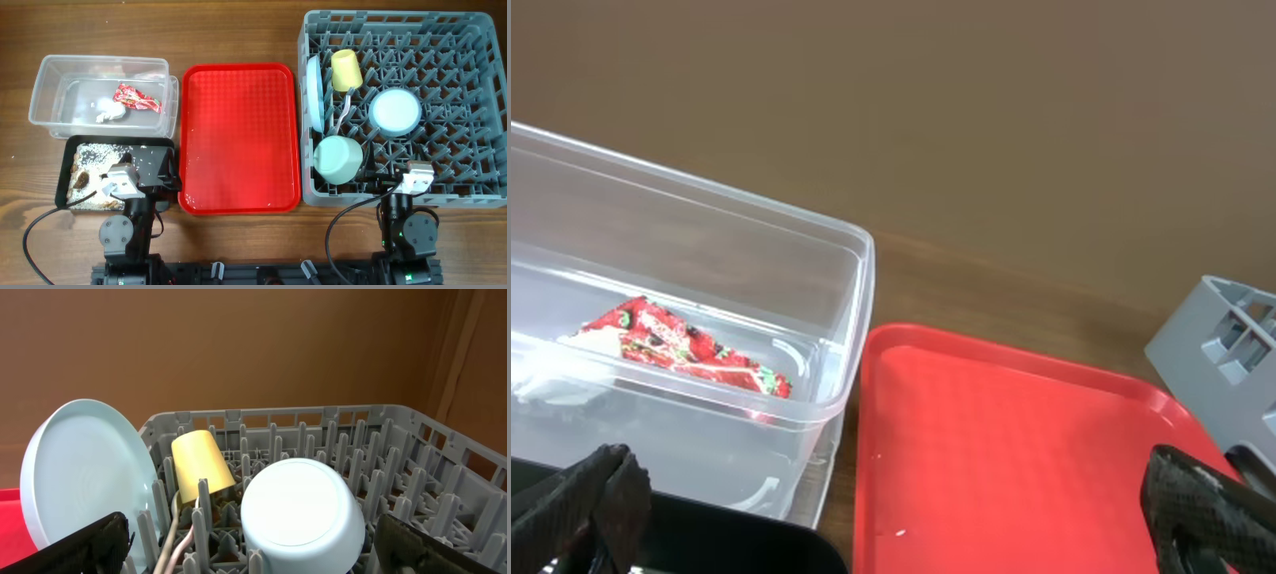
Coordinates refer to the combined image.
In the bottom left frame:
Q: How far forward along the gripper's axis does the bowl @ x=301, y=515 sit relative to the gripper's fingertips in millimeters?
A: 94 mm
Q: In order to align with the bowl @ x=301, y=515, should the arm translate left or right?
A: right
